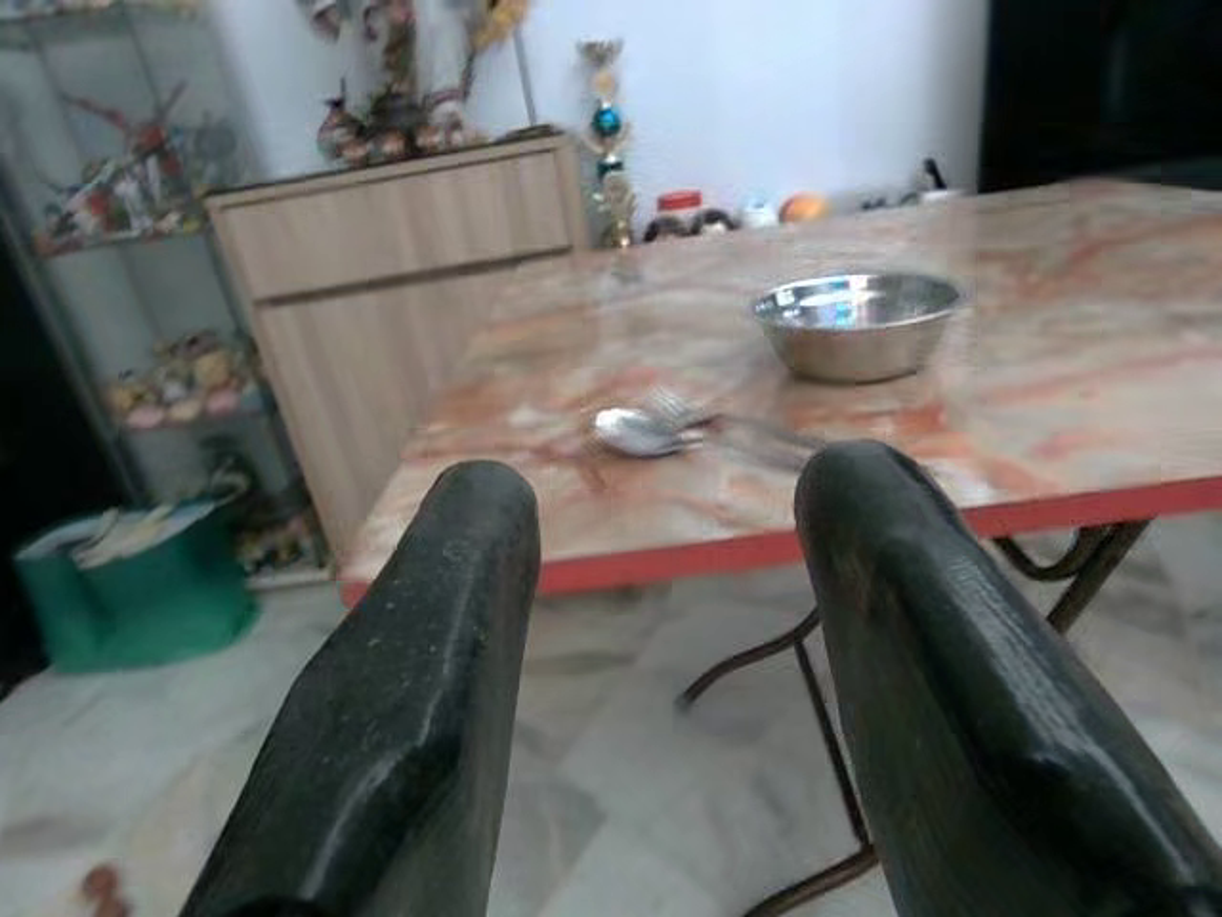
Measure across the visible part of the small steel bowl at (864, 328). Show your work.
Actual size ≈ 11.2 cm
Edges: (764, 328), (944, 328)
Apparent size = 944 - 764 = 180 px
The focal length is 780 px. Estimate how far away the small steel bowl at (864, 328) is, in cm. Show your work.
Distance = focal length * actual size / apparent size = 780 * 11.2 / 180 = 48.5 cm
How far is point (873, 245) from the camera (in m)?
0.89
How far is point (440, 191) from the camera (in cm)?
121.9
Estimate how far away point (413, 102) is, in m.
1.30
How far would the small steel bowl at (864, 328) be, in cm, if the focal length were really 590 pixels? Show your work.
Distance = focal length * actual size / apparent size = 590 * 11.2 / 180 = 36.7 cm
